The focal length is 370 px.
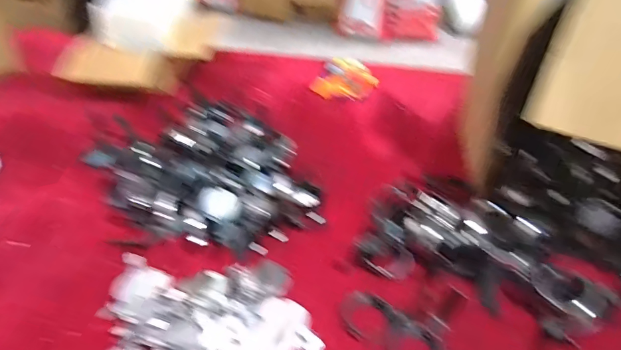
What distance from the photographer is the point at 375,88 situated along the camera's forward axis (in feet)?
3.880

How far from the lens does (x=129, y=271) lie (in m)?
0.630

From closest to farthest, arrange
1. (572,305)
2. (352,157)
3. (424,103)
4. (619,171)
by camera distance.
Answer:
(572,305) → (619,171) → (352,157) → (424,103)

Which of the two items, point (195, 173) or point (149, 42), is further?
point (149, 42)

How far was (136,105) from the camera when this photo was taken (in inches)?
38.23

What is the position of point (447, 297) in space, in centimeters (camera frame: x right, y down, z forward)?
(22.2, 20.0, 59.5)

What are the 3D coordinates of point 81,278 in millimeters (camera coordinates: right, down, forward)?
(-384, 174, 625)

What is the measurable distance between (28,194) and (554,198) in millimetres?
1116

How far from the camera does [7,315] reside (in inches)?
22.91

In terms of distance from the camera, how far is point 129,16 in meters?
1.193

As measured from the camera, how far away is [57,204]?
2.568 ft

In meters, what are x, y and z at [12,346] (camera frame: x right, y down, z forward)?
(-0.440, 0.253, 0.551)

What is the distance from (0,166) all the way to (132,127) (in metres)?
0.299

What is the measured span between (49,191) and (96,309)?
0.379m

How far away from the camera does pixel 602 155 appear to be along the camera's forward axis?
702 mm

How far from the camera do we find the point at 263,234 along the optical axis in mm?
694

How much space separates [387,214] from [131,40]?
1.030 meters

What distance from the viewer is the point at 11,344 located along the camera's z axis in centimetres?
55.3

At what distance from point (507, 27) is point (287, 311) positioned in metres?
0.626

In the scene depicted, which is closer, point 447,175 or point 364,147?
point 447,175

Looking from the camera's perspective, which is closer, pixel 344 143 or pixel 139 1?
pixel 344 143

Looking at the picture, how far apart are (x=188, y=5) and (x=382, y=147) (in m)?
0.949

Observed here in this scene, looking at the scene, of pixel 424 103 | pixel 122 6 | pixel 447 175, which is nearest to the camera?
pixel 447 175
